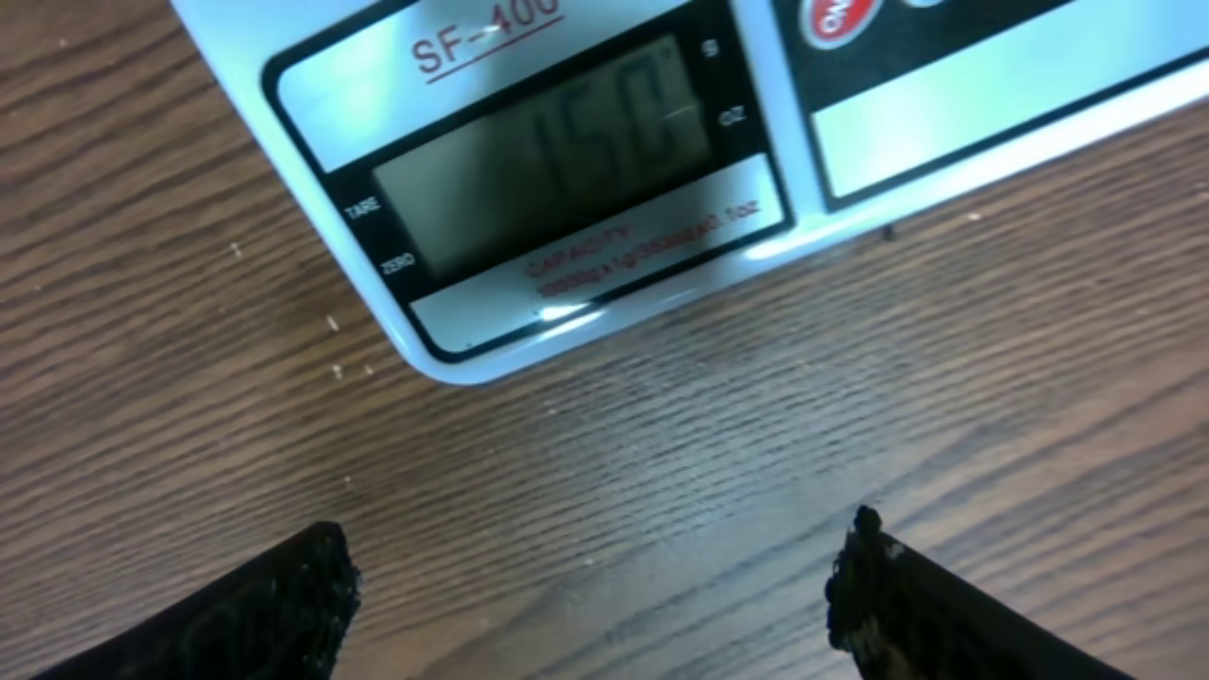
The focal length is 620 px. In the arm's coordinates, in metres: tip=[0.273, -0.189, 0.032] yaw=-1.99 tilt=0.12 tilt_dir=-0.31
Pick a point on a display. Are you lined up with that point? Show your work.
Display: at (539, 169)
Going straight down, the gripper lands at: (604, 432)
Error right in the picture ≈ -0.011 m
Error up in the picture ≈ 0.056 m
Picture right, in the arm's axes = (cos(yaw), sin(yaw)) = (cos(-1.99), sin(-1.99)) = (-0.407, -0.913)
Picture up, in the arm's axes = (-sin(yaw), cos(yaw)) = (0.913, -0.407)
Move = error right × picture right + error up × picture up = -0.011 × (-0.407, -0.913) + 0.056 × (0.913, -0.407) = (0.056, -0.013) m
Target = tip + move = (0.273, -0.189) + (0.056, -0.013) = (0.329, -0.202) m
Distance to move = √(0.056² + (-0.013)²) = 0.057 m
Lined up (within 0.02 m)? 0.057 ≥ 0.02, so no
